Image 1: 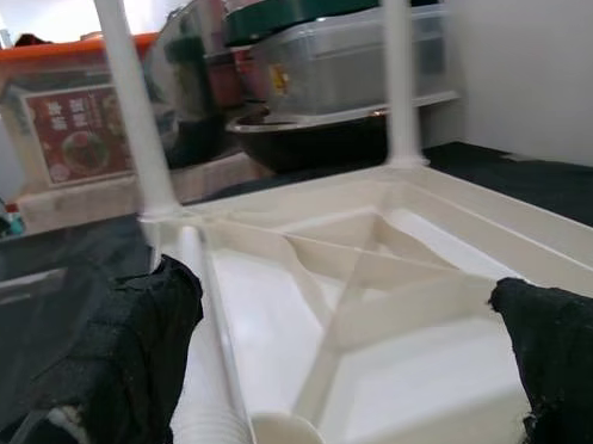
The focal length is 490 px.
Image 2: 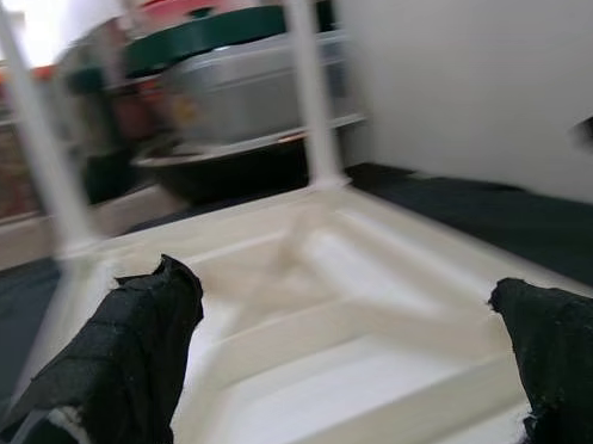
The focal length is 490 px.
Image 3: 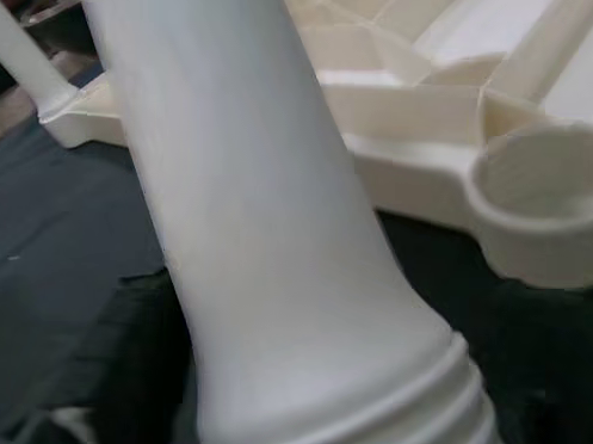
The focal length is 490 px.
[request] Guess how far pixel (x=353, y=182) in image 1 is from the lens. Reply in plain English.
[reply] Around 23.3 in.
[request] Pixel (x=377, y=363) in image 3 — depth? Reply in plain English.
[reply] Roughly 2.5 in from the viewpoint.
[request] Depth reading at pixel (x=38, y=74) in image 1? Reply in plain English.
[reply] Looks like 37.6 in.
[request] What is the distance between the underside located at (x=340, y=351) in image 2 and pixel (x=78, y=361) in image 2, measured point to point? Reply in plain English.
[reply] Roughly 9.9 in in a straight line.
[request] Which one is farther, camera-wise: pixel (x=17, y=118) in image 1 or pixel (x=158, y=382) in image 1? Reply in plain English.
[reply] My answer is pixel (x=17, y=118) in image 1.
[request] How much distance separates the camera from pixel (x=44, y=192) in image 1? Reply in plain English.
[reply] That's 38.8 in.
